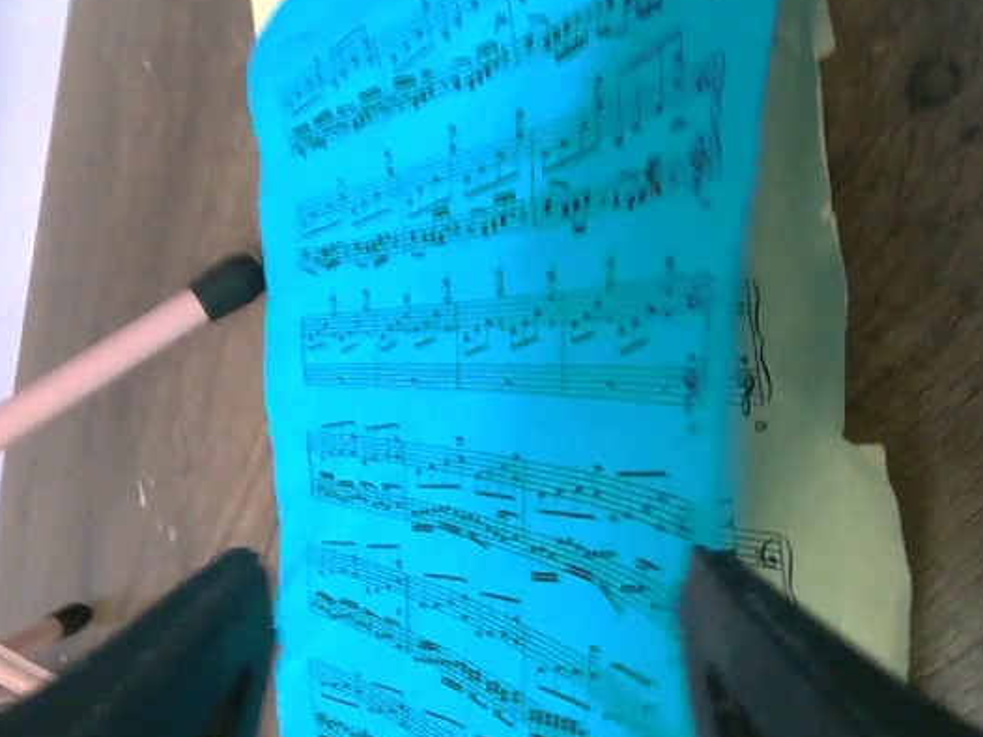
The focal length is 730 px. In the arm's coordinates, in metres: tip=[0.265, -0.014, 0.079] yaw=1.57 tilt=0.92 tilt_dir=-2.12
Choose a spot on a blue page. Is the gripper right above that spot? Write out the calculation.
Blue page: pixel (527, 257)
Going straight down, the gripper lands at: (722, 515)
Error right in the image ≈ -0.049 m
Error up in the image ≈ 0.051 m
Image right, in the arm's axes = (cos(yaw), sin(yaw)) = (cos(1.57), sin(1.57)) = (0.001, 1.000)
Image up, in the arm's axes = (-sin(yaw), cos(yaw)) = (-1.000, 0.001)
Move = error right × image right + error up × image up = -0.049 × (0.001, 1.000) + 0.051 × (-1.000, 0.001) = (-0.051, -0.049) m
Target = tip + move = (0.265, -0.014) + (-0.051, -0.049) = (0.214, -0.063) m
Length of the move = √((-0.051)² + (-0.049)²) = 0.071 m
Lined up (within 0.02 m)? 0.071 ≥ 0.02, so no
